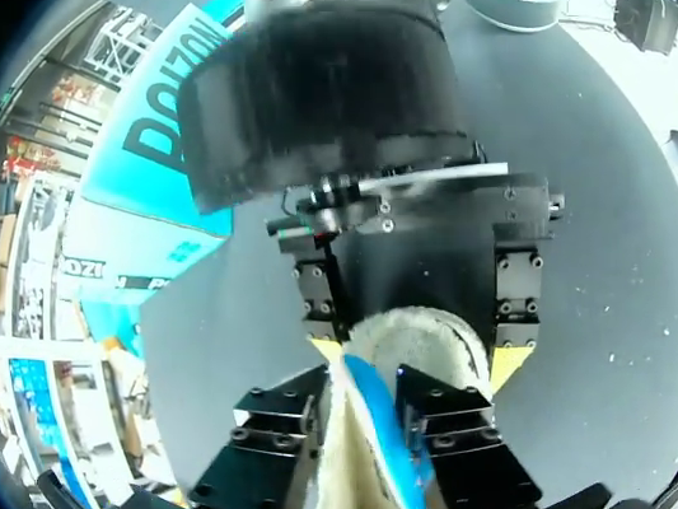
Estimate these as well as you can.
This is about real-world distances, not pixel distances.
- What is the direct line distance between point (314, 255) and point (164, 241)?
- 16.3 cm.
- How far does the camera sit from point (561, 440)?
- 8.6 cm.
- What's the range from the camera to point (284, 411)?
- 7.3 cm.
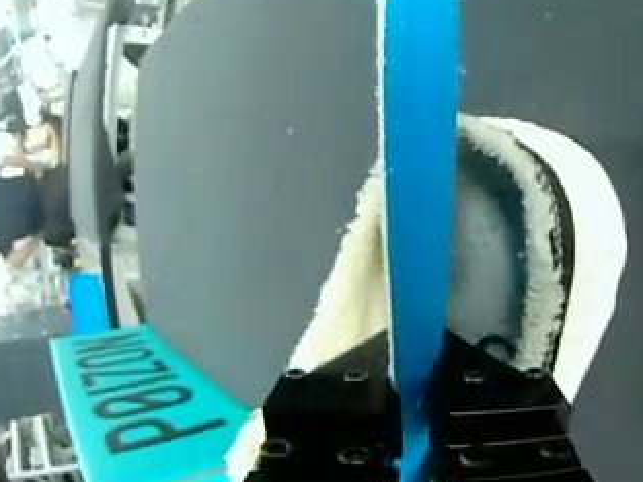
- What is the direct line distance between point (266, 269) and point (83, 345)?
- 38.0 cm.
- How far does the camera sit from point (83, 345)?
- 50.8 cm.
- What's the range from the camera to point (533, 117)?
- 13.3 cm.
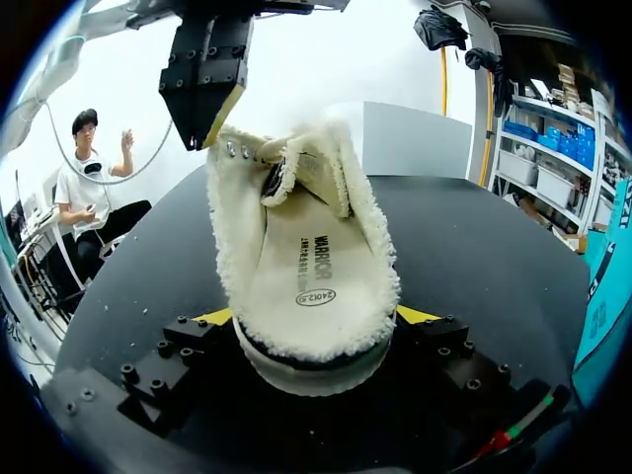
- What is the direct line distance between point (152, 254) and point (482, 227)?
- 38.2 cm.
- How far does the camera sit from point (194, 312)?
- 10.9 cm.
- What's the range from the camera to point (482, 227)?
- 20.4 cm.
